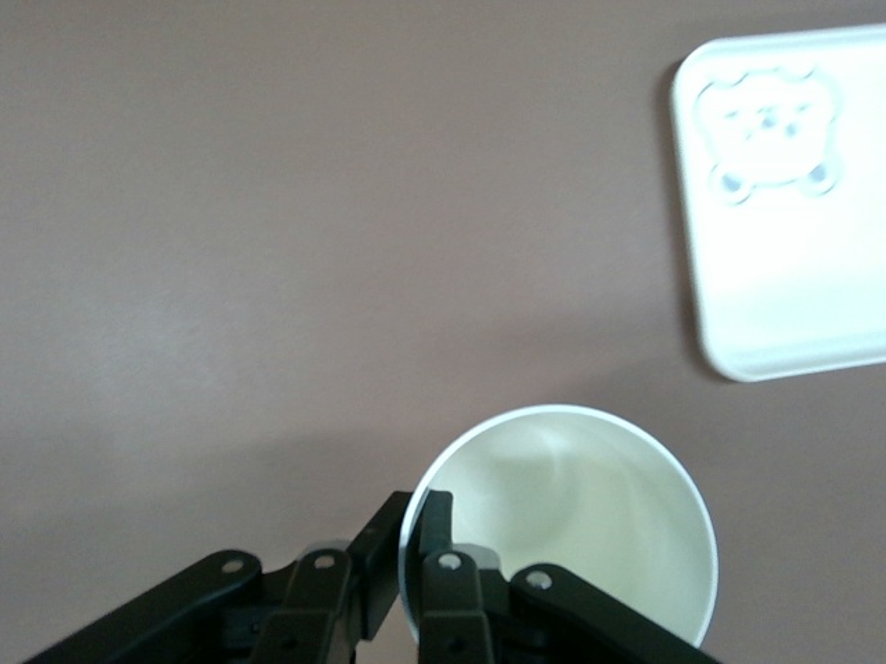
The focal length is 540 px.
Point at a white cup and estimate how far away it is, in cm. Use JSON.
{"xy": [571, 487], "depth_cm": 20.2}
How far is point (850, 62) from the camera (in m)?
0.36
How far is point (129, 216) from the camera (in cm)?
32.6
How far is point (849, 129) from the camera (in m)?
0.36
